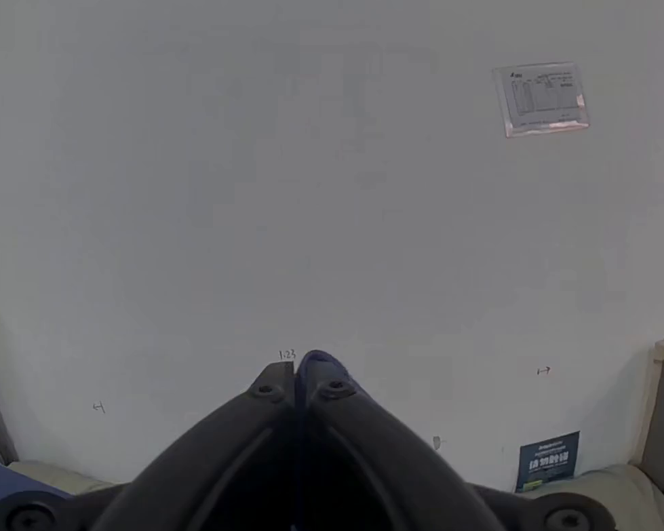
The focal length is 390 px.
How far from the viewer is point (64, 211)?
923 millimetres

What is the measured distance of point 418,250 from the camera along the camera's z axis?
2.732 ft

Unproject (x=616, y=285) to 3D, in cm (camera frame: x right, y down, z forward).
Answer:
(69.7, 7.7, 78.8)

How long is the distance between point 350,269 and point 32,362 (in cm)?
112.5

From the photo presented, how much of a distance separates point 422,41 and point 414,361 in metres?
0.734

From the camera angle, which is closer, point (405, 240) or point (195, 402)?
point (405, 240)

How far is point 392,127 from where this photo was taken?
79.6cm

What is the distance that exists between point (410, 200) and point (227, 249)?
0.433 m

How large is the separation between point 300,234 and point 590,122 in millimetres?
739

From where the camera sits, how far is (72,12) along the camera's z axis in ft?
2.704

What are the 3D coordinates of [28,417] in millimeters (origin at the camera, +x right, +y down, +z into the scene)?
(-1105, 627, 1087)

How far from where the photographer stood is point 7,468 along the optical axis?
934 millimetres

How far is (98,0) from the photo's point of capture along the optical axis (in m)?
0.810

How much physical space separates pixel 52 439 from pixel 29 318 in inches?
18.64

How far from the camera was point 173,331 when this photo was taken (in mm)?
931

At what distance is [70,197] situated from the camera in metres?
0.914

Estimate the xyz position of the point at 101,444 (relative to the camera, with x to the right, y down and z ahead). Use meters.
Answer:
(-0.727, 0.618, 1.037)

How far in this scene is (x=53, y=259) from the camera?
37.54 inches

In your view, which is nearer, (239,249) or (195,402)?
(239,249)

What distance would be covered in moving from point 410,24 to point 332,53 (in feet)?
0.654
